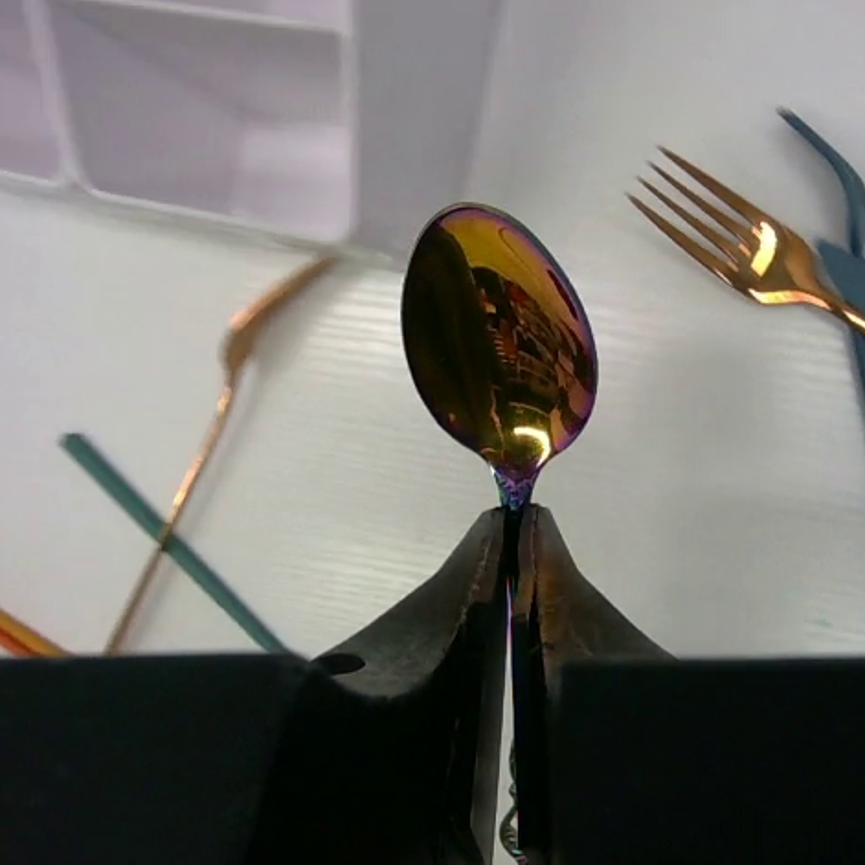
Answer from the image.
The distance separating the teal stick @ (76, 443) and the white four-compartment box @ (146, 79) is roughly 0.173 m.
Side to side, the width of the spoon @ (496, 337) is about 0.048 m.
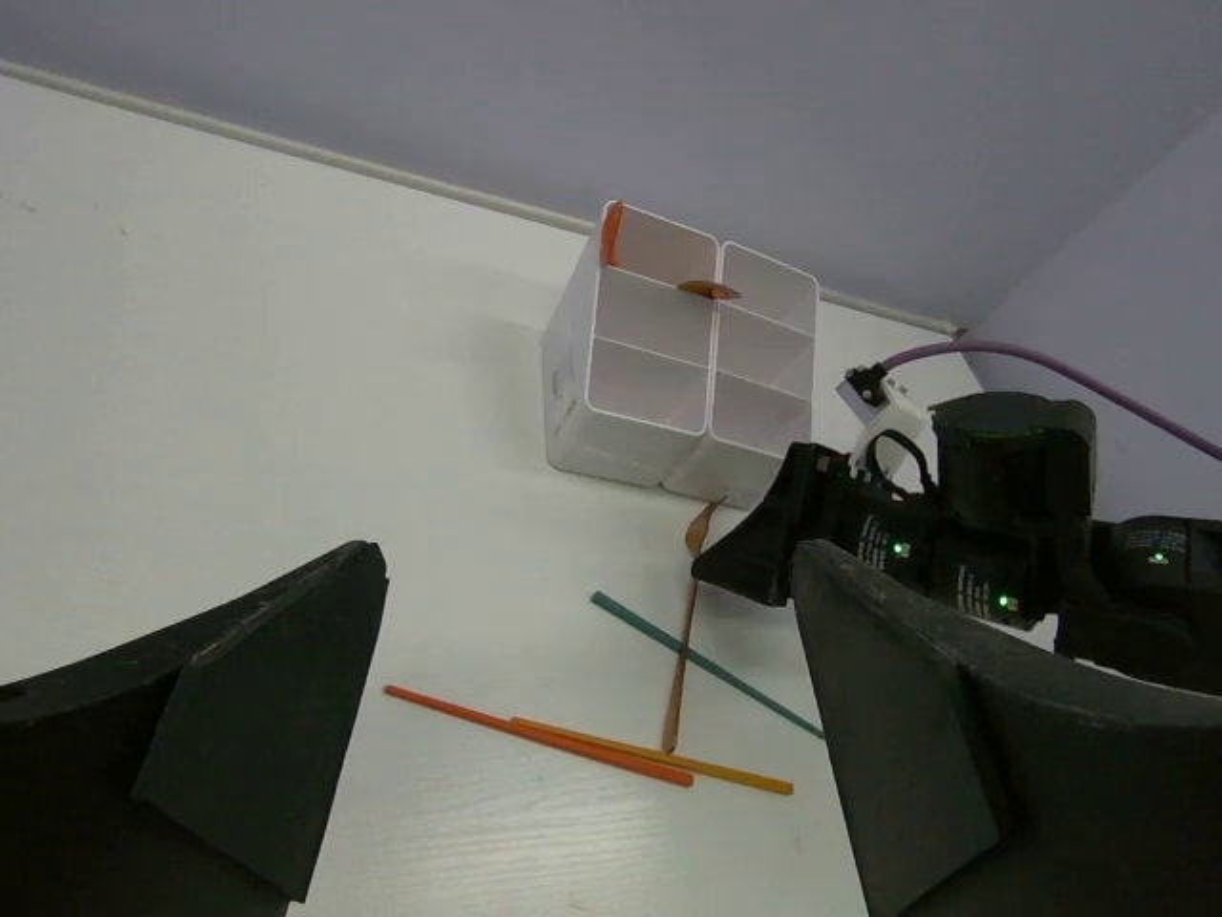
The distance separating the white four-compartment box @ (676, 390) and the thin brown utensil @ (697, 530) is roughly 0.109 m.
Side to side, the width of the white four-compartment box @ (676, 390) is about 0.210 m.
